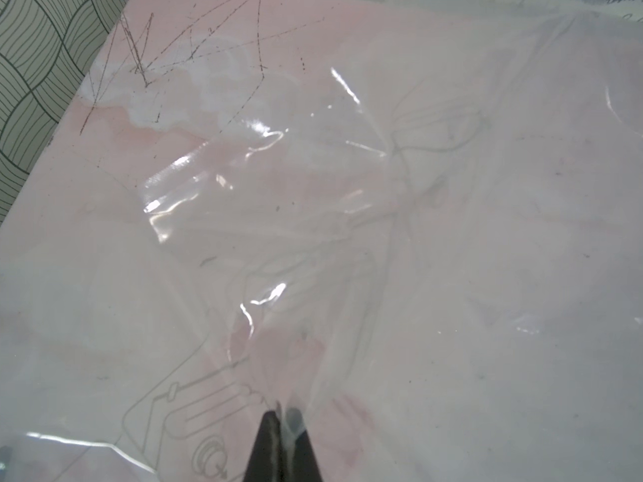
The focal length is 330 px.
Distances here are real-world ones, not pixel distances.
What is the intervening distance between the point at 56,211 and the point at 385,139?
26.2cm

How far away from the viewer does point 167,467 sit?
19.2cm

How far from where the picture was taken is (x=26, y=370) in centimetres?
20.5

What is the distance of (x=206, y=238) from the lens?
0.236 metres

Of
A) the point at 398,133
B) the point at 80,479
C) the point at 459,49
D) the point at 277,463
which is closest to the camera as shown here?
the point at 277,463

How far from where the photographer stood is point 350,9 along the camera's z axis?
0.305m

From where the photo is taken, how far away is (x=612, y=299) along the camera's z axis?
0.751ft

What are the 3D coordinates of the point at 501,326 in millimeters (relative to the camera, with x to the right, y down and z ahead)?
(109, 49, 222)

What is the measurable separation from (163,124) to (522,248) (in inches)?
11.05

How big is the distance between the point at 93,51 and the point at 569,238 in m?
0.461

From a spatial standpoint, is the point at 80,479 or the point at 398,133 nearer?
the point at 80,479

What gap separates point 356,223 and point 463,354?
0.102 meters

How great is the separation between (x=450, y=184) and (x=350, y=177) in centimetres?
7.0

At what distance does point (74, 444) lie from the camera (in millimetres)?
193

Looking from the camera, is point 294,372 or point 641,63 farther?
point 641,63

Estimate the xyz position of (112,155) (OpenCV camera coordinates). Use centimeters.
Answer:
(-17.2, -6.6, 25.6)

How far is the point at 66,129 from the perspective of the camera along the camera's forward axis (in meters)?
0.263

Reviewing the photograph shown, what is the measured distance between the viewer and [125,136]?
0.262 meters

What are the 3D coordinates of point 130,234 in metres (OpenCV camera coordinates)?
(-0.144, -0.004, 0.236)

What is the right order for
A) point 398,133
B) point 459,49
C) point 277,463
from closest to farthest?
point 277,463, point 398,133, point 459,49

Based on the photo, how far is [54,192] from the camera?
24.5 centimetres

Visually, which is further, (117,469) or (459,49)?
(459,49)

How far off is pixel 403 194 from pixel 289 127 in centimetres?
10.1
